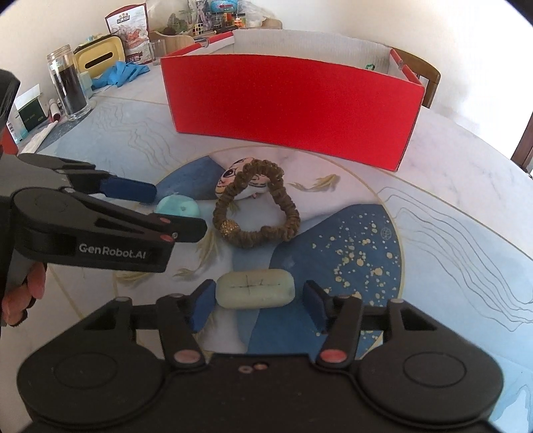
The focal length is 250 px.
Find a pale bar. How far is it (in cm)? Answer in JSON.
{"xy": [256, 288], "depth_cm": 15.4}
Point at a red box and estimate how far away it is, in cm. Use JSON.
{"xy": [289, 107], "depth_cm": 22.8}
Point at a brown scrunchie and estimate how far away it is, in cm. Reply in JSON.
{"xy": [258, 213], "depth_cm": 21.3}
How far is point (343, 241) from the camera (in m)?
0.193
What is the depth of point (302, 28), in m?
0.895
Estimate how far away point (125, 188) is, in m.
0.188
